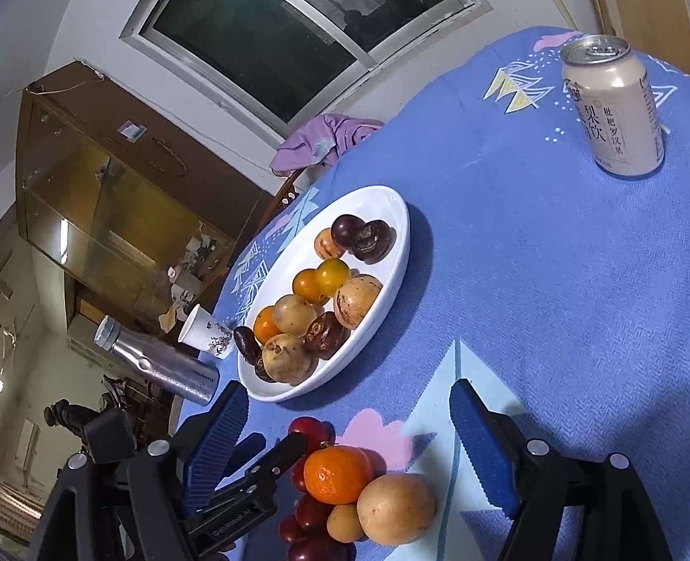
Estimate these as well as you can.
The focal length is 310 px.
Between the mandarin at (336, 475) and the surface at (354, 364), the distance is 0.106 meters.
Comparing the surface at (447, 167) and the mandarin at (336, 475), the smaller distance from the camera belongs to the mandarin at (336, 475).
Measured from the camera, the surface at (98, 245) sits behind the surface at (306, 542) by 1.229 meters.
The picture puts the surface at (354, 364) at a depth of 0.254 meters.
